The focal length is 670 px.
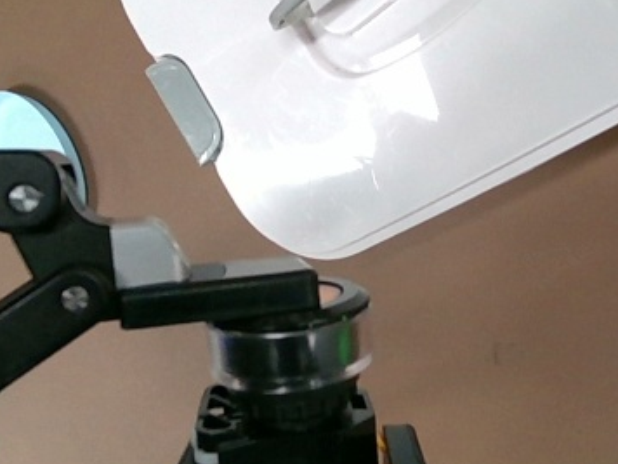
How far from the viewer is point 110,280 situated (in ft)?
0.444

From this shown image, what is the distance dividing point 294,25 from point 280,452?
0.797 feet

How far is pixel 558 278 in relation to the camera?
45.7cm

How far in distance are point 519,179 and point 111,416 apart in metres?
0.633

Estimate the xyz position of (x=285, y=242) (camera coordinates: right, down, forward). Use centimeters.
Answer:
(-1.3, 0.6, 38.9)

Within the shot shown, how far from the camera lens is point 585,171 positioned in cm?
42.1

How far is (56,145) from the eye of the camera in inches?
28.36

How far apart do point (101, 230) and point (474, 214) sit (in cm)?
37.9

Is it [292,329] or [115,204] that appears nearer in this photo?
[292,329]

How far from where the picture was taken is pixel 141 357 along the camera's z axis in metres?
0.783

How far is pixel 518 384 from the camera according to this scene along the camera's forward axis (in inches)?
19.88

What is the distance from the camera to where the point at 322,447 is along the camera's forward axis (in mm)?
134

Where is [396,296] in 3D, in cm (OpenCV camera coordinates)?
(7.1, 5.2, 54.3)

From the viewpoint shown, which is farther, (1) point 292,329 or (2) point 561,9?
(2) point 561,9

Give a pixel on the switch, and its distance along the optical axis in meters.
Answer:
(289, 397), 0.132 meters

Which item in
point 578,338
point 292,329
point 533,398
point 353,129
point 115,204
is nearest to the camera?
point 292,329

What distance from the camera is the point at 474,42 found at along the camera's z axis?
0.281 meters

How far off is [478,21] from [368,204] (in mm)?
109
